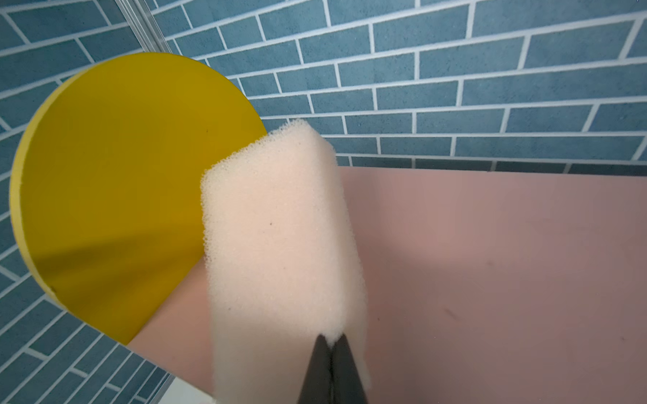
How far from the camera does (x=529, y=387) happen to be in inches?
3.97

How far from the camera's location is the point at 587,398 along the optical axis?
9.4cm

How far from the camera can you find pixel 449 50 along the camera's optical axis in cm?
33.1

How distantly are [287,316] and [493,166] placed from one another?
1.418ft

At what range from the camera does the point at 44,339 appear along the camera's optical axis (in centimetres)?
40.8

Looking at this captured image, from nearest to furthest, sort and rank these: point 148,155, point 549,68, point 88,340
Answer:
point 148,155 < point 549,68 < point 88,340

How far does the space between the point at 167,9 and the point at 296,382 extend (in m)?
0.619

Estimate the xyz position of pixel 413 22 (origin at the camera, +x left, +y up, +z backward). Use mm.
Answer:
(-121, 223, -328)

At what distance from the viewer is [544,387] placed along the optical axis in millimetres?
100

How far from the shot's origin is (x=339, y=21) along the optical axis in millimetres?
364

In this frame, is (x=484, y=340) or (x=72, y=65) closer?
(x=484, y=340)

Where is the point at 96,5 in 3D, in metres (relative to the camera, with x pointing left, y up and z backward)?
(0.396, 0.322, -0.446)

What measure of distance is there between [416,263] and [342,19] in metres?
0.352

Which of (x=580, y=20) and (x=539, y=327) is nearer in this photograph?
(x=539, y=327)

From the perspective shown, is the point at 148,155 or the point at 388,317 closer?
the point at 388,317

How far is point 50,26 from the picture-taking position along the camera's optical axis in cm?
39.7

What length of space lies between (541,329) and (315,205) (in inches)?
4.84

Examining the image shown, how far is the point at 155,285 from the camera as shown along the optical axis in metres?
0.175

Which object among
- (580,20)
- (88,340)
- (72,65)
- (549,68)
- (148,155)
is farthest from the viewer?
(88,340)

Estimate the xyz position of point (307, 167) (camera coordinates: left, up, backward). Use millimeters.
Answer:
(7, 15, -116)

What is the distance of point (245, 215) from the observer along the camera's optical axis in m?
0.122

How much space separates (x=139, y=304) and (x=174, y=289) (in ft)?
0.079

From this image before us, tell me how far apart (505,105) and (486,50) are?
76mm
